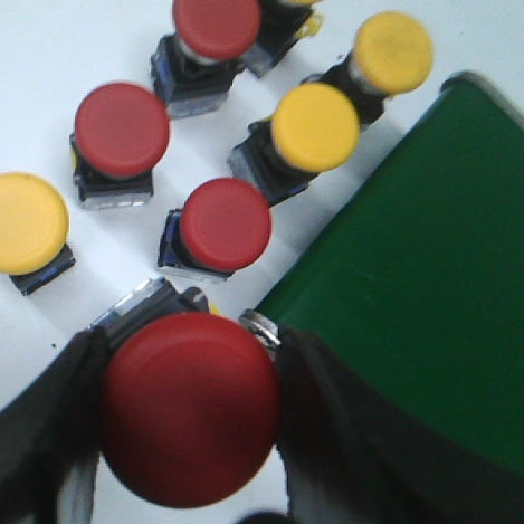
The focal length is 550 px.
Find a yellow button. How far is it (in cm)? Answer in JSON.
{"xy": [15, 218], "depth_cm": 20.4}
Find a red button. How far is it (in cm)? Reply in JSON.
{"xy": [191, 407], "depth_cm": 11.1}
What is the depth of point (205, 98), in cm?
28.4
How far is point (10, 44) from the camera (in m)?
0.292
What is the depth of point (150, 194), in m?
0.271
